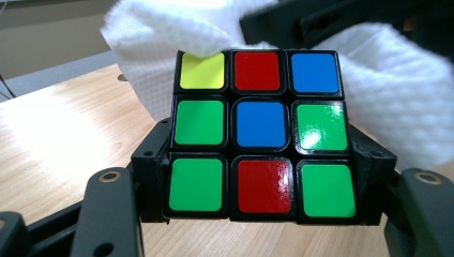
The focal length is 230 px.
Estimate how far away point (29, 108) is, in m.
0.35
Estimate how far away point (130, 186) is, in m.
0.07
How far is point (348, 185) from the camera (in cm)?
7.4
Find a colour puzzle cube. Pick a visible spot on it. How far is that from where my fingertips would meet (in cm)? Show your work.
Where the fingertips would meet: pixel (247, 132), depth ≈ 11.2 cm
Colour puzzle cube: pixel (260, 168), depth ≈ 7.6 cm
Ahead = object depth - fingertip depth = 7.6 - 11.2 = -3.6 cm
Right of the fingertips ≈ 0.1 cm
Down from the fingertips ≈ 1.1 cm
Distance = sqrt(ahead^2 + right^2 + down^2) = sqrt((-3.6)^2 + 0.1^2 + 1.1^2) = 3.8 cm
